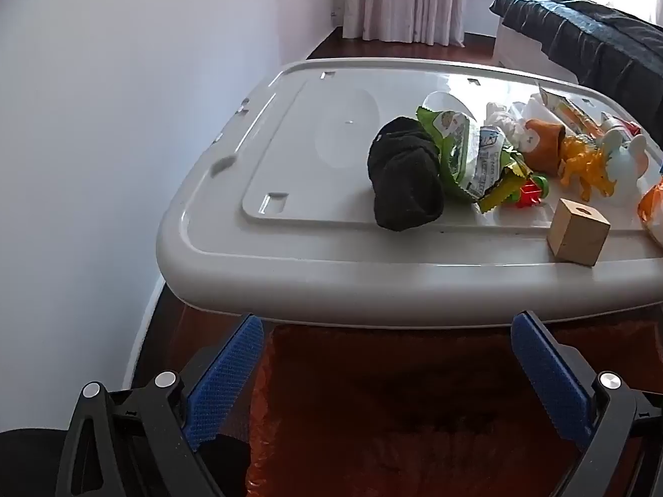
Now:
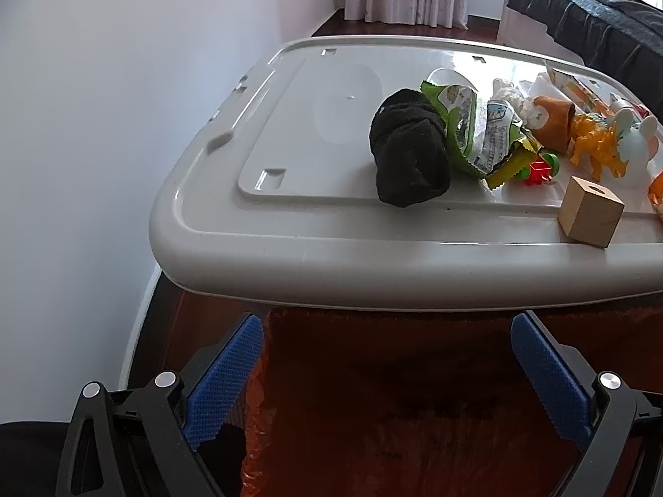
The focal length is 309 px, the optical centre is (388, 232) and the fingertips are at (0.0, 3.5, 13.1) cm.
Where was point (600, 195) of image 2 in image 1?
[586, 217]
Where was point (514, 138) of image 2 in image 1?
[504, 164]
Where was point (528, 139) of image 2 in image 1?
[517, 165]
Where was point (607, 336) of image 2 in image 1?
[600, 350]
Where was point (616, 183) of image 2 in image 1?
[605, 202]
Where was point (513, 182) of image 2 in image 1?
[504, 205]
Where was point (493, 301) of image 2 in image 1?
[488, 318]
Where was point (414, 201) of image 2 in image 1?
[410, 226]
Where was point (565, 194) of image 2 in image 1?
[553, 215]
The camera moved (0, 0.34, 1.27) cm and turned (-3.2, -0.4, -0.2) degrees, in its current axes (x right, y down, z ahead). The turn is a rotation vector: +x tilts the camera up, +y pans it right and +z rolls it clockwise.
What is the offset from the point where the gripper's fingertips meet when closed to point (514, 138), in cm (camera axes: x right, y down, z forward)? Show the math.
In image 1: (504, 164)
Lens distortion: too large to triangulate
Depth ≈ 19.3 cm
Right of the camera ≈ 8.6 cm
Down from the camera ≈ -6.5 cm
From the fingertips = (right, down, depth) − fingertips = (8.6, -6.5, 19.3) − (0.0, 3.5, 13.1) = (8.6, -10.0, 6.2) cm
If I closed now, would that point be between the fingertips? no
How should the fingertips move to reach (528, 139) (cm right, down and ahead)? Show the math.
In image 1: (517, 165)
Lens distortion: too large to triangulate
Depth ≈ 19.2 cm
Right of the camera ≈ 9.7 cm
Down from the camera ≈ -6.5 cm
From the fingertips = (right, down, depth) − fingertips = (9.7, -6.5, 19.2) − (0.0, 3.5, 13.1) = (9.7, -10.0, 6.1) cm
If I closed now, would that point be between the fingertips? no
